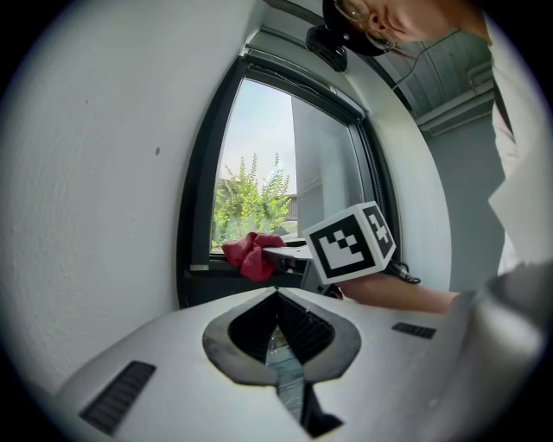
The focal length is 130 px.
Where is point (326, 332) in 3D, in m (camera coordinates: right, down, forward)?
(0.028, 0.060, 0.055)

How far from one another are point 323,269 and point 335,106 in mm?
813

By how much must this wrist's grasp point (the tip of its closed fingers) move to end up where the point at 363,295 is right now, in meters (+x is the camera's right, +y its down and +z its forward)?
(0.094, 0.032, 0.011)

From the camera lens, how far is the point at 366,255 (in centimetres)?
10.0

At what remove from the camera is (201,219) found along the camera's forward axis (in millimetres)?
210

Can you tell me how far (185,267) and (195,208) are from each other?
10.2 cm

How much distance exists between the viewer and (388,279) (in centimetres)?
10.7

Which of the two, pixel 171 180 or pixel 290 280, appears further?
pixel 290 280

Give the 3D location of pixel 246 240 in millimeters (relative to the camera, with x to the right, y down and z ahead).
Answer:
(-54, 36, 247)

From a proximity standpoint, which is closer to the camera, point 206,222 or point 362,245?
point 362,245

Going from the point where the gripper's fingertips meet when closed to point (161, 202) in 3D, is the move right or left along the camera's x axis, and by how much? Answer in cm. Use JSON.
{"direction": "left", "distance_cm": 12.7}

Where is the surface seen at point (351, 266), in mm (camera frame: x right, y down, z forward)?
(72, 42, 108)

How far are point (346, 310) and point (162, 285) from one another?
0.574ft

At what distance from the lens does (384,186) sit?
503mm

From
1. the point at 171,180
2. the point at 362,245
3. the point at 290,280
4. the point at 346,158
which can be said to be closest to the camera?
the point at 362,245

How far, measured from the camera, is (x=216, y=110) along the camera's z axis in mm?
240

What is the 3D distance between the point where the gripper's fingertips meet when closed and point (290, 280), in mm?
178

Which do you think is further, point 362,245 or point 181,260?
point 181,260

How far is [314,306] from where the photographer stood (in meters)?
0.07

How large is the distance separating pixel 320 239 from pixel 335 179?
0.78m

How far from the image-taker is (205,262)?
202mm

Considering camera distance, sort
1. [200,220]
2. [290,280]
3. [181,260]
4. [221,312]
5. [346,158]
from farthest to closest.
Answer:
[346,158] → [290,280] → [200,220] → [181,260] → [221,312]

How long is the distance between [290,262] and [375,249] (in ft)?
0.38

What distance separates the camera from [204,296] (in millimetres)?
204

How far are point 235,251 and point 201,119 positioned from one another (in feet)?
0.86

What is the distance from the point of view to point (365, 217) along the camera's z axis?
10.4cm

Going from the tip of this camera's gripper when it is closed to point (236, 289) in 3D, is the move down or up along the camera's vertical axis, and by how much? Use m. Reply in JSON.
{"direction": "down", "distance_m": 0.076}
